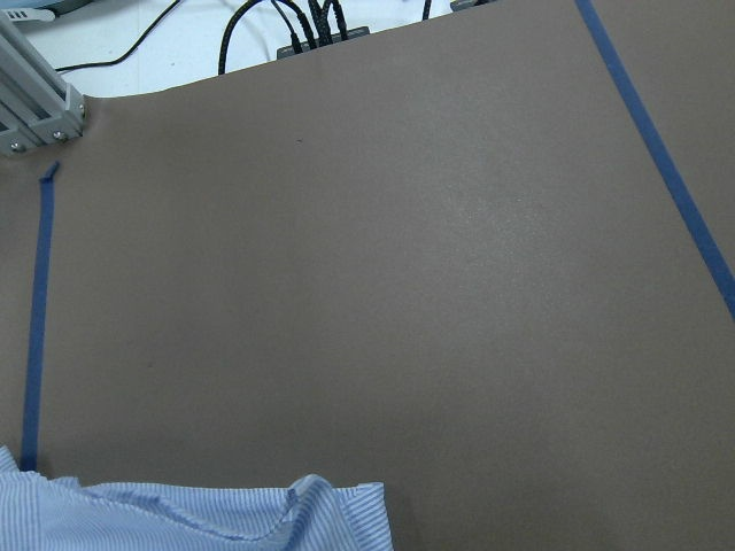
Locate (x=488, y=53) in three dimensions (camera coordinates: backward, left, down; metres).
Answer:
(-0.371, -0.084, -0.154)

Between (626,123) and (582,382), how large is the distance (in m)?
0.17

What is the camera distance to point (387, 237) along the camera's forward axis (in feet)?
1.06

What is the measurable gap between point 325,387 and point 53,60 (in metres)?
0.54

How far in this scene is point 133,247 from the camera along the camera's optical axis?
0.35 metres

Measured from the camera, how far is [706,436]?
255 mm

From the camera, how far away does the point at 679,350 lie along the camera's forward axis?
273 millimetres

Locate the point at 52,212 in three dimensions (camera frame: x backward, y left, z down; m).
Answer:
(-0.370, 0.221, -0.043)

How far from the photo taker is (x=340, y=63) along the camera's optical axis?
1.270ft

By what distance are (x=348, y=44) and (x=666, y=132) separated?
225 mm

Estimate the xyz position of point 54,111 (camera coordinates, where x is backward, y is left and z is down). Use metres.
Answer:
(-0.366, 0.217, -0.112)

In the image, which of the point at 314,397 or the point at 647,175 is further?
the point at 647,175

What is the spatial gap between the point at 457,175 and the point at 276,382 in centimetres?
16.8

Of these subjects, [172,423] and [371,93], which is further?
[371,93]

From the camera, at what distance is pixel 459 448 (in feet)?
0.89

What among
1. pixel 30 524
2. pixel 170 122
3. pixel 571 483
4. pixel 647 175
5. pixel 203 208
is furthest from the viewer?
pixel 170 122

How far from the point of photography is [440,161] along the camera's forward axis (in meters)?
0.34

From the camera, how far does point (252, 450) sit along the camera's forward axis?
0.935ft

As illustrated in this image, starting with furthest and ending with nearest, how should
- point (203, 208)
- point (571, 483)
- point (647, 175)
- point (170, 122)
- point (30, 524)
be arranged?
1. point (170, 122)
2. point (203, 208)
3. point (647, 175)
4. point (30, 524)
5. point (571, 483)

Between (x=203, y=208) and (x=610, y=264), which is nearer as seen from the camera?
(x=610, y=264)

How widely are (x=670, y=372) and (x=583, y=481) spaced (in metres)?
0.07

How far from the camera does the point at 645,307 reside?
285mm

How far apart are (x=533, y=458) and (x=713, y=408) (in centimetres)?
9.2
